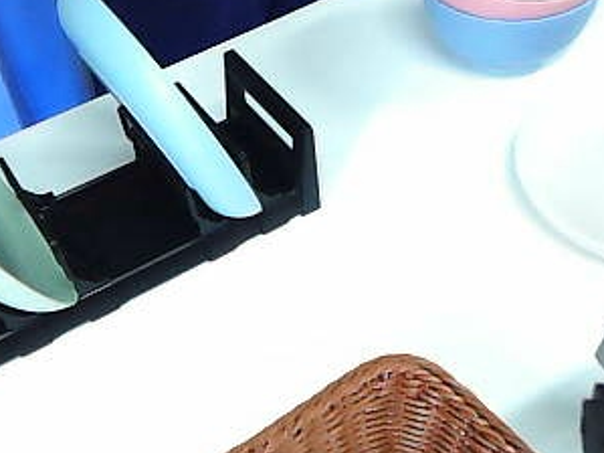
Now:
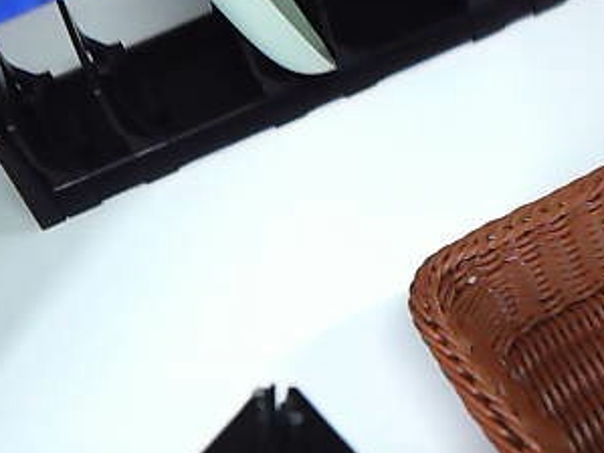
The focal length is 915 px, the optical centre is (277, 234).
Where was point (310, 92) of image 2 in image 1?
[53, 321]
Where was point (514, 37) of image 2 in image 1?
[246, 255]
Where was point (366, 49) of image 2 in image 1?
[105, 279]
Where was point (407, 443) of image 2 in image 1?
out of view
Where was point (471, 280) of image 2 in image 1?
out of view
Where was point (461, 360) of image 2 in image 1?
out of view
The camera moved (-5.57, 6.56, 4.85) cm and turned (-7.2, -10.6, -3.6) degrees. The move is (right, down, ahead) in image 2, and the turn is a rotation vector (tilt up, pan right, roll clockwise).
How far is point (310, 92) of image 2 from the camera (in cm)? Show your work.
Match in image 1: (53, 321)
Lens distortion: small
Without the rotation = (53, 321) rotated by (7.2, 10.6, 3.6) degrees = (226, 196)
Shift in y = 196 − 92 = 104 px
Pixels from centre = 196 − 234 = -38 px
Depth = (focal length × move down − pixels from centre × move ahead) ÷ shift = (915 × 6.56 − (-38) × 4.85) ÷ 104 = (6002.4 − (-184.3)) ÷ 104 = 6186.7 ÷ 104 = 59.5 cm
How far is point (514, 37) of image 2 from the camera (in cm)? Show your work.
Match in image 1: (246, 255)
Lens distortion: small
Without the rotation = (246, 255) rotated by (7.2, 10.6, 3.6) degrees = (419, 142)
Shift in y = 142 − 37 = 105 px
Pixels from centre = 142 − 234 = -92 px
Depth = (focal length × move down − pixels from centre × move ahead) ÷ shift = (915 × 6.56 − (-92) × 4.85) ÷ 105 = (6002.4 − (-446.2)) ÷ 105 = 6448.6 ÷ 105 = 61.4 cm
